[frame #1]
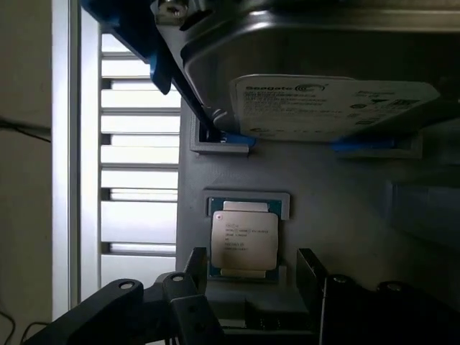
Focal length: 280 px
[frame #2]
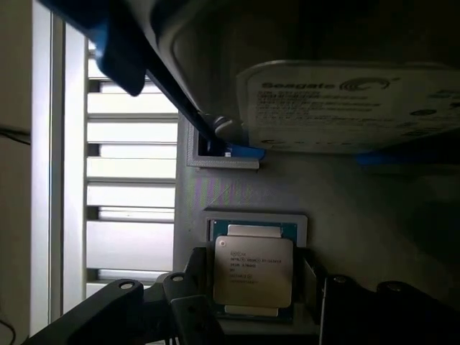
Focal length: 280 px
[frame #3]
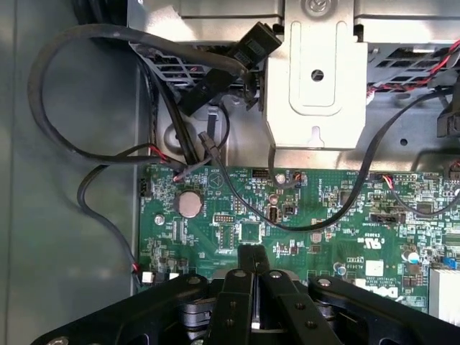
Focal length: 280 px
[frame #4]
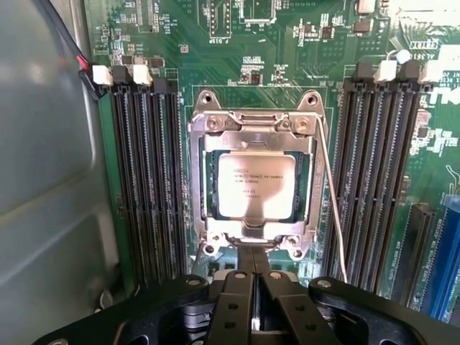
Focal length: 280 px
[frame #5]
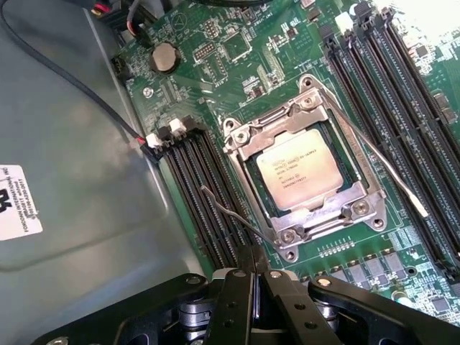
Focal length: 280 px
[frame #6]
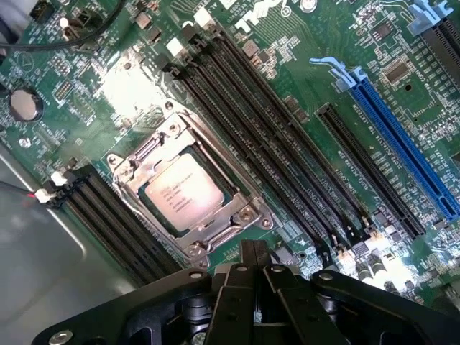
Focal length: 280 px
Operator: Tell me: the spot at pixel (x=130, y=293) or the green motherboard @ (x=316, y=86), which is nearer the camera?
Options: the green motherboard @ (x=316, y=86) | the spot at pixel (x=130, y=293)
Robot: the spot at pixel (x=130, y=293)
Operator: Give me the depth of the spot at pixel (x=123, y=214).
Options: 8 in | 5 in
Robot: 8 in
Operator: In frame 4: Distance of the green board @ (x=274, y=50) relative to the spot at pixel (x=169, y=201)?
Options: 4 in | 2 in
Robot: 4 in
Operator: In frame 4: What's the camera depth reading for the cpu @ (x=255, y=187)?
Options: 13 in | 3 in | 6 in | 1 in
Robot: 6 in
